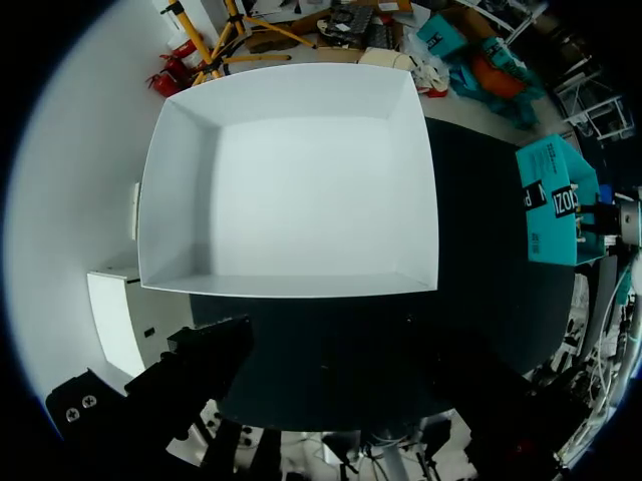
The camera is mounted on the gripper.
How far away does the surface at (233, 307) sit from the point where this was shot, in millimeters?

344 mm

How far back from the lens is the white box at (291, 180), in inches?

13 in

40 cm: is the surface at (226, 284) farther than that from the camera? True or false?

false

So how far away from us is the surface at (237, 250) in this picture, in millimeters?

342 mm

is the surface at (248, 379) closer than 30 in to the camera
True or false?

true

